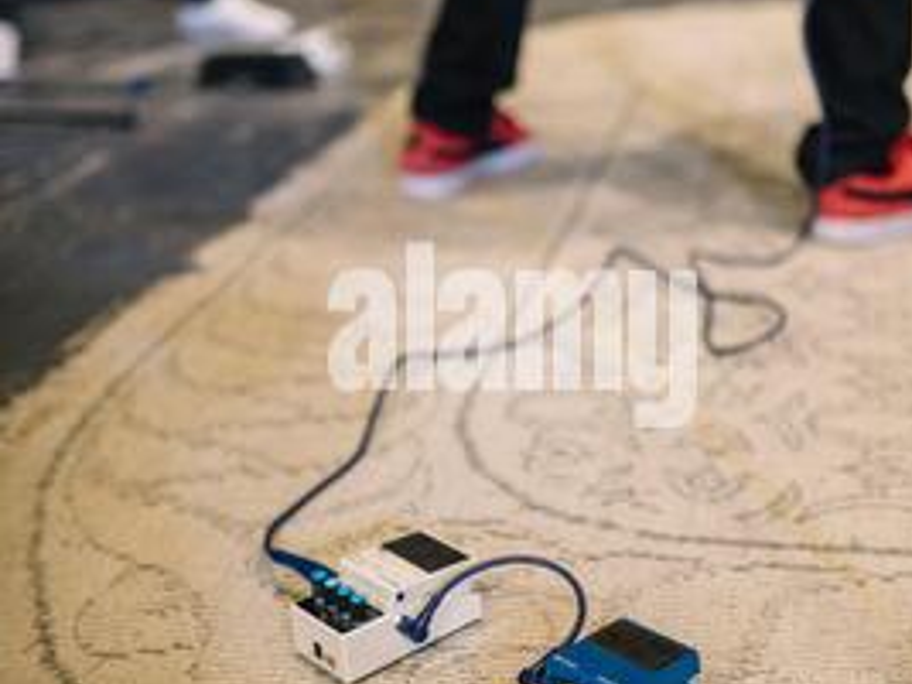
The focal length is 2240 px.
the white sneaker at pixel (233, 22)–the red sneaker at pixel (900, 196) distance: 168 cm
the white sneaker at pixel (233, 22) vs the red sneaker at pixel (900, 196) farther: the white sneaker
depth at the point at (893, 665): 260 cm
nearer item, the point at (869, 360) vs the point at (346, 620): the point at (346, 620)
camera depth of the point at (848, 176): 339 cm
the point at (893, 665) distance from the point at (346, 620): 64 cm
